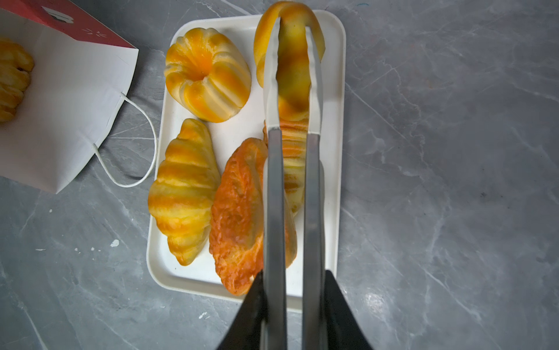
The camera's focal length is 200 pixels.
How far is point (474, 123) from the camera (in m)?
0.200
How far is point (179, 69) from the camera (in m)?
0.209
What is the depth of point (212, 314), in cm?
22.7
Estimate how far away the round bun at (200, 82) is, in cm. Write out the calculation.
Physical span ≈ 8.1 cm
Edge pixels: (182, 105), (233, 44)
Span in the image = √((233 − 182)² + (105 − 44)²) = 80 px
Depth = focal length × physical span ÷ span in the image = 200 × 8.1 ÷ 80 = 20.2 cm
